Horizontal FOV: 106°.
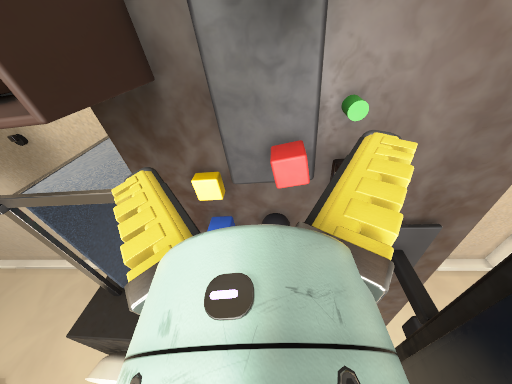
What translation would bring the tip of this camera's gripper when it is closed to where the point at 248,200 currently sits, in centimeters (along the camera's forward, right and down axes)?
(28.6, -1.6, 3.1)

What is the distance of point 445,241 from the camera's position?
44.0cm

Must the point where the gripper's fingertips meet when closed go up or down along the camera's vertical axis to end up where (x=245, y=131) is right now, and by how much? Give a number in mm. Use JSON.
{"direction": "up", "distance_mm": 78}

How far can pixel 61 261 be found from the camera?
2229 mm

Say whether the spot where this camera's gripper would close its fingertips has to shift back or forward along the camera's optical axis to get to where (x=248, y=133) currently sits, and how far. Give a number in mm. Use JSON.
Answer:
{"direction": "forward", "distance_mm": 175}

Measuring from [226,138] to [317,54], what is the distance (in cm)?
15.9

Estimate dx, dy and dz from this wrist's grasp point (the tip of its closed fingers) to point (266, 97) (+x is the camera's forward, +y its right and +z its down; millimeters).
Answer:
(141, 14, -114)

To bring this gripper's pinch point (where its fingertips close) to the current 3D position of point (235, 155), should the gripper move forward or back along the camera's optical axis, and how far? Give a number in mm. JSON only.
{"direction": "forward", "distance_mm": 200}

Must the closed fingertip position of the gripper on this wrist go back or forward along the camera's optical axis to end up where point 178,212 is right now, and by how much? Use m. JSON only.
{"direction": "back", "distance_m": 0.034}

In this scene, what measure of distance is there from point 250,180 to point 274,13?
223 millimetres

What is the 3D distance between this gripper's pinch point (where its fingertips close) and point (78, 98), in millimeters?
171

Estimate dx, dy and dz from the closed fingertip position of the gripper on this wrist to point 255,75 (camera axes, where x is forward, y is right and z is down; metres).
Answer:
(0.126, -0.001, -0.134)

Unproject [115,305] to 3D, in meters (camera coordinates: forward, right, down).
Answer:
(1.089, -0.792, 0.640)

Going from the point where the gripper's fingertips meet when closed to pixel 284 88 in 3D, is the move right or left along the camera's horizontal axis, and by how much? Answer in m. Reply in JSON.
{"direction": "right", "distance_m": 0.037}

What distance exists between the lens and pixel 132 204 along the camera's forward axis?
0.09 metres

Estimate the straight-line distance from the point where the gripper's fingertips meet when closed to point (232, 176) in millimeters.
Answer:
233

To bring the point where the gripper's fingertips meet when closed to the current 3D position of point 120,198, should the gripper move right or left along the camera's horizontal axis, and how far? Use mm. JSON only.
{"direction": "left", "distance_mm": 66}

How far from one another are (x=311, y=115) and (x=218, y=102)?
0.428 feet

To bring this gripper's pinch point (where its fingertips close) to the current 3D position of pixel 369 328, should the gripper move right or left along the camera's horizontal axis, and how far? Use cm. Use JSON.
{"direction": "right", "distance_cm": 2.2}

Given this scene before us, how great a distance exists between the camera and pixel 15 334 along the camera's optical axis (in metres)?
1.71
